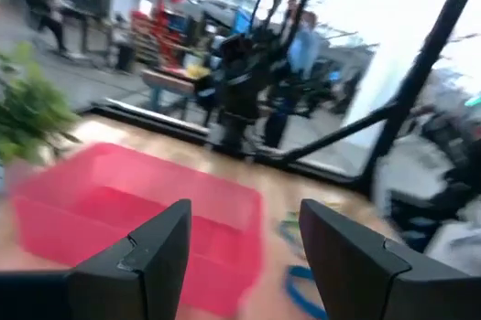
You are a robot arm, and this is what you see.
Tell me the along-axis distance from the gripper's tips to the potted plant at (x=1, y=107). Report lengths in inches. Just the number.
9.2

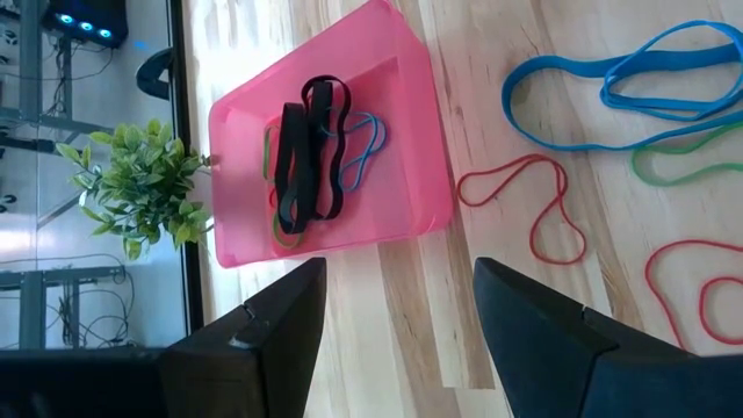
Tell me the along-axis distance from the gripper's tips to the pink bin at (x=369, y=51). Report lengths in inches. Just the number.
10.8

